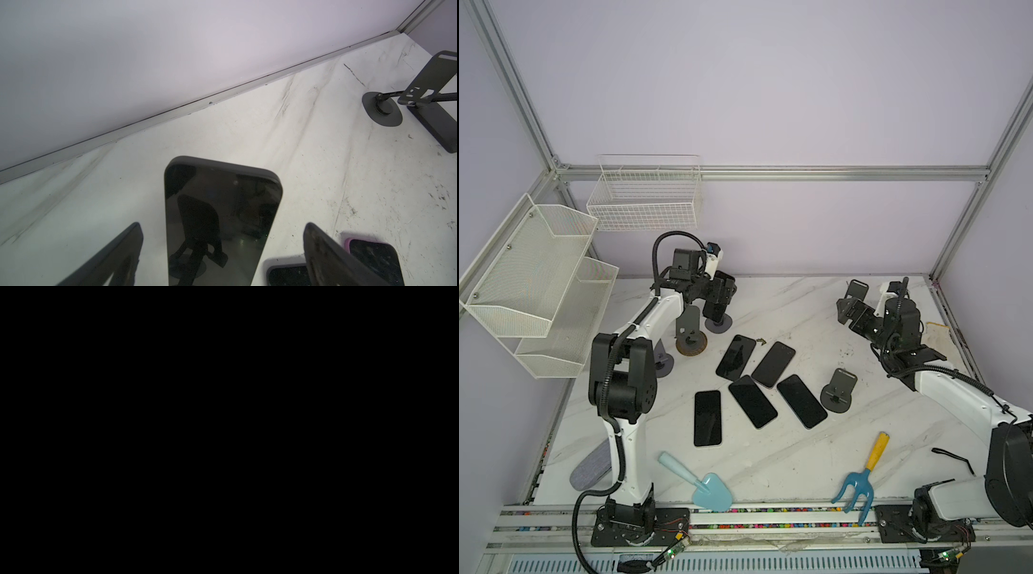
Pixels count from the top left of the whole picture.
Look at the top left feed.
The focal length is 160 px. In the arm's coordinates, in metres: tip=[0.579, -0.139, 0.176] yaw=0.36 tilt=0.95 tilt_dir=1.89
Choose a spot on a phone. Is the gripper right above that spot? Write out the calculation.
Phone: at (223, 198)
Where the gripper would land: (221, 233)
Gap right in the image ≈ -0.001 m
Gap up in the image ≈ 0.017 m
Image right, in the arm's axes = (cos(yaw), sin(yaw)) = (cos(0.36), sin(0.36)) = (0.936, 0.352)
Image up, in the arm's axes = (-sin(yaw), cos(yaw)) = (-0.352, 0.936)
Move = gap right × image right + gap up × image up = -0.001 × (0.936, 0.352) + 0.017 × (-0.352, 0.936) = (-0.007, 0.016) m
Goal = tip + move = (0.579, -0.139) + (-0.007, 0.016) = (0.572, -0.123) m
Distance to move = √((-0.007)² + 0.016²) = 0.017 m
Lined up (within 0.02 m)? 0.017 < 0.02, so yes
